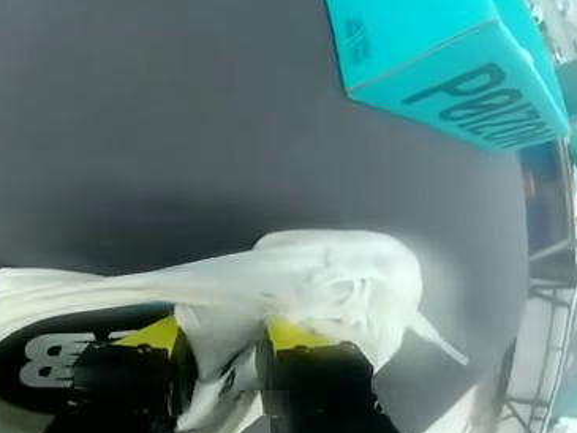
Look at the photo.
Check: the point at (106,173) nearer than 12 cm to camera? (yes/no)
no
Which is further into the scene, the point at (68,173) or the point at (155,65)? Tell me briefly.
That would be the point at (155,65).
Depth ordering question: the point at (46,29) in front of the point at (452,315) relative to the camera? (yes/no)
yes
What's the depth to the point at (185,125)? Tell me briefly.
I'd say 20.0 cm.
What's the as-the-crow-flies distance from the point at (68,173) to the point at (106,173)? Tell me briefly.
Looks like 2.3 cm.
I'm wondering how far the point at (185,125) is from the point at (155,65). Tell me briefly.
They're about 4.7 cm apart.
